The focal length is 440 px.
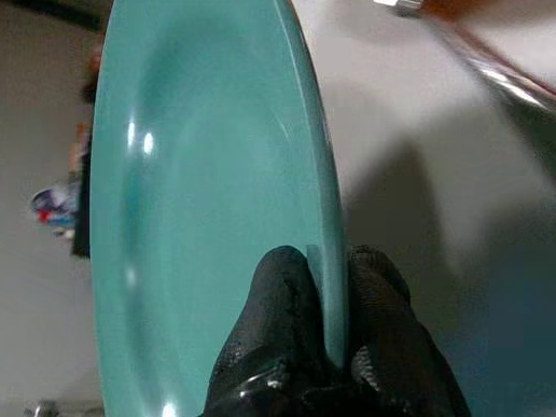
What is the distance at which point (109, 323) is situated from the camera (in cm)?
21.8

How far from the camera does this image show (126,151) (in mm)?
207

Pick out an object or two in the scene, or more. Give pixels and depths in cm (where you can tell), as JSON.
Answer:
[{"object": "blurred silver utensil", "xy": [519, 87]}, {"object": "plate", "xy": [185, 183], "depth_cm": 18.1}]

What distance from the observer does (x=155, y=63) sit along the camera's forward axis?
17.2 cm

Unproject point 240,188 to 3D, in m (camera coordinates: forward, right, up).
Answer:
(0.140, -0.012, 0.007)

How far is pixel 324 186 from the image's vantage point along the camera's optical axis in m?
0.068

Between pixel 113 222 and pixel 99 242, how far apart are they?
14 mm

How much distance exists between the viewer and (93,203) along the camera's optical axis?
0.218 m

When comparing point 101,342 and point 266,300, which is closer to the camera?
point 266,300

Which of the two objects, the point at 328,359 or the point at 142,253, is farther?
the point at 142,253

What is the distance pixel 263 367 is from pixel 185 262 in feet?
0.424

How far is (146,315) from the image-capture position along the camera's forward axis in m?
0.211

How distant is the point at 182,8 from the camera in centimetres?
14.1

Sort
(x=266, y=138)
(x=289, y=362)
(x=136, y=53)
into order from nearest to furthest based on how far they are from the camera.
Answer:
(x=289, y=362) < (x=266, y=138) < (x=136, y=53)

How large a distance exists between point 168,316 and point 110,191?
0.067 meters

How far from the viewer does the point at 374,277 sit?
77 mm

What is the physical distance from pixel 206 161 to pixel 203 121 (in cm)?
1.5

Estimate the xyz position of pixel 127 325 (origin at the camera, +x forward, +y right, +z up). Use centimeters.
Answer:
(21.4, -7.3, -5.7)
